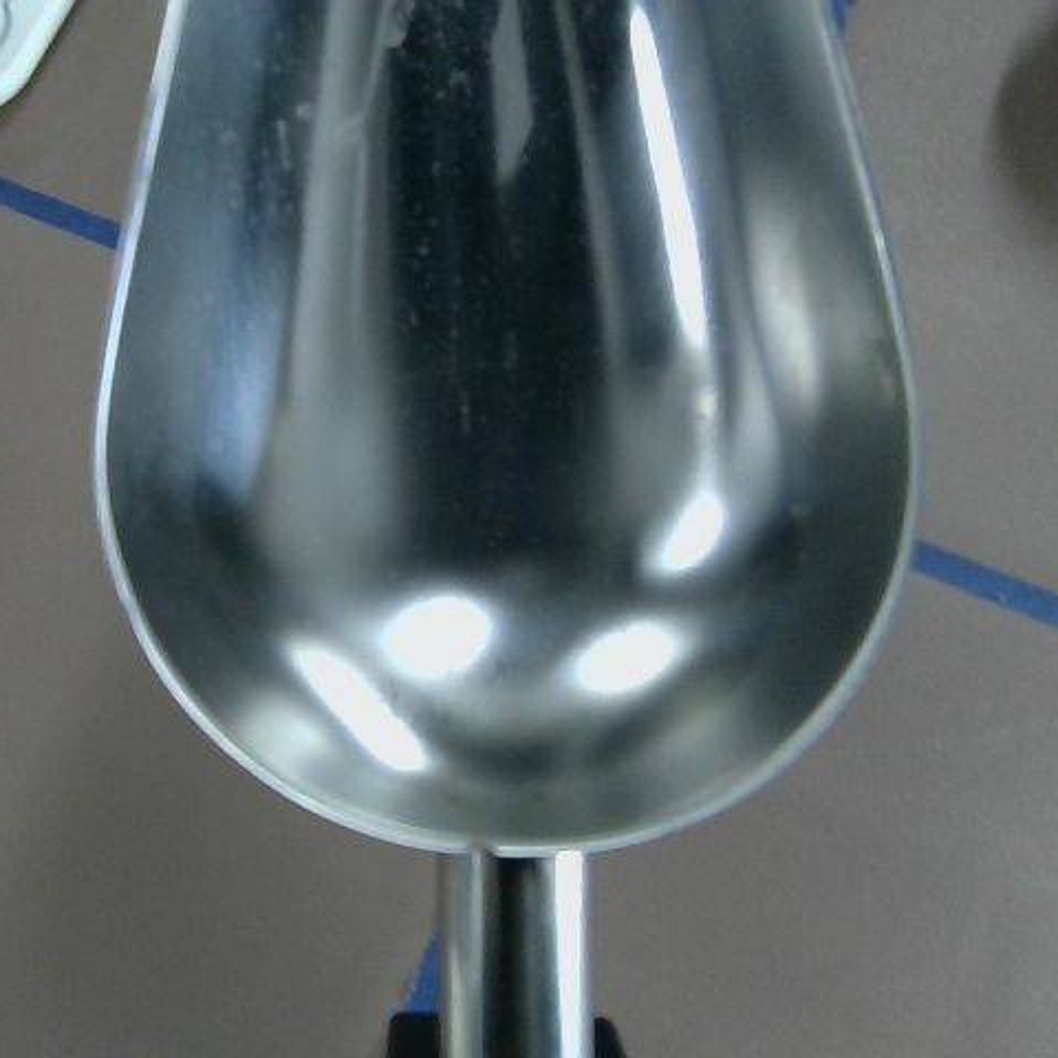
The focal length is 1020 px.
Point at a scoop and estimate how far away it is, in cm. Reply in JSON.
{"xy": [505, 439], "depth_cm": 10.4}
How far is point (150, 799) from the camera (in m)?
0.318
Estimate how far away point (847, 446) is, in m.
0.102
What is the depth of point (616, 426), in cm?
10.4
